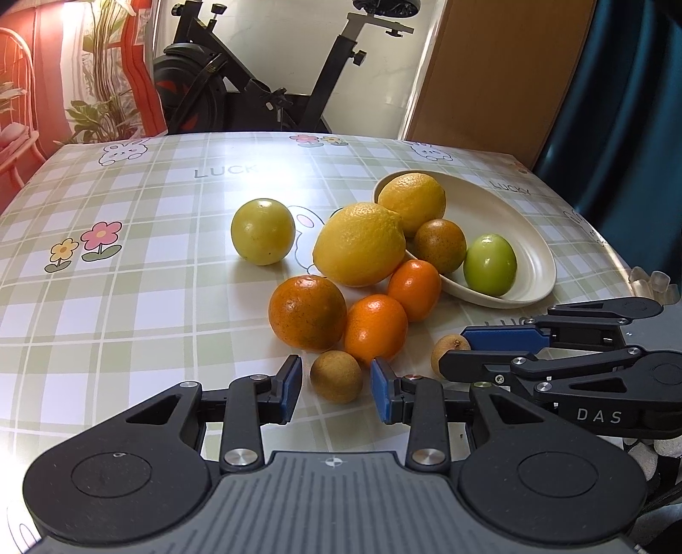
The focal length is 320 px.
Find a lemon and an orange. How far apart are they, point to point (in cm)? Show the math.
Lemon: at (358, 249), depth: about 19.3 cm
Orange: at (415, 281), depth: about 19.6 cm
Gap across the image: about 4.1 cm
Depth gap = 19.6 - 19.3 = 0.3 cm
Distance = sqrt(gap across the image^2 + depth gap^2) = sqrt(4.1^2 + 0.3^2) = 4.1 cm
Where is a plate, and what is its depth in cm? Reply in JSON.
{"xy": [474, 208], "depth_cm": 33.2}
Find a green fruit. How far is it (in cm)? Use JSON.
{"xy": [491, 258], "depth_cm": 21.5}
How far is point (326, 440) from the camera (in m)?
0.15
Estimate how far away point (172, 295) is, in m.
0.20
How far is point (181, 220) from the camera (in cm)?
24.9
